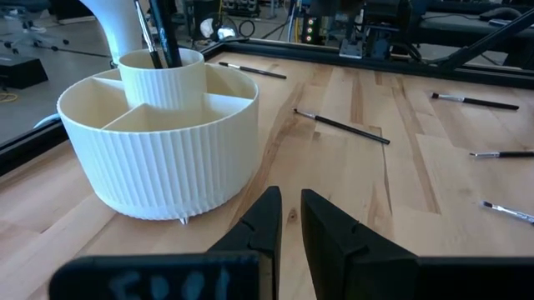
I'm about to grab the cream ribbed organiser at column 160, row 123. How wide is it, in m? Best guess: 0.145 m.
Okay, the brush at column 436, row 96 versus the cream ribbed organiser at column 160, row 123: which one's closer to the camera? Looks like the cream ribbed organiser.
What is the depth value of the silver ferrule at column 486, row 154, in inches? 12.7 in or so.
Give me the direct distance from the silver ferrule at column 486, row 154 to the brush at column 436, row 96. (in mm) roughly 184 mm
